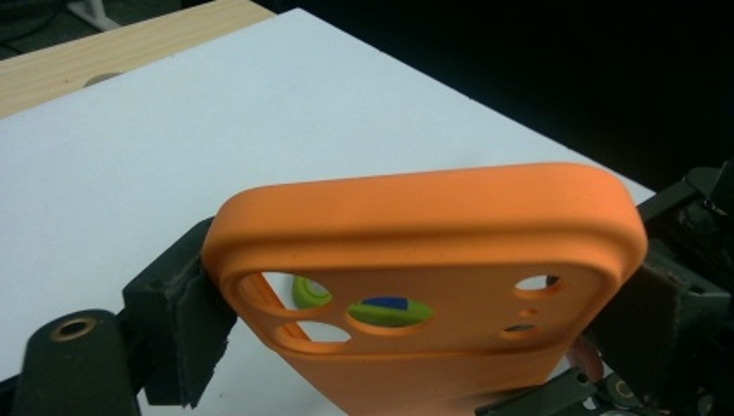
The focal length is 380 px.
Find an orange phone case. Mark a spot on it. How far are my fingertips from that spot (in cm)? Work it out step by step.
Where the fingertips would meet: pixel (399, 233), depth ≈ 11.4 cm
Orange phone case: pixel (442, 238), depth ≈ 5.8 cm
Forward = object depth − fingertip depth = 5.8 − 11.4 = -5.6 cm
Right of the fingertips ≈ 0.2 cm
Down from the fingertips ≈ -0.3 cm
Distance = √(forward² + right² + down²) = √((-5.6)² + 0.2² + (-0.3)²) = 5.6 cm
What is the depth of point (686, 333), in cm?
6.4
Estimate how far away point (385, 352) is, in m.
0.090
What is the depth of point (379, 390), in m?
0.119
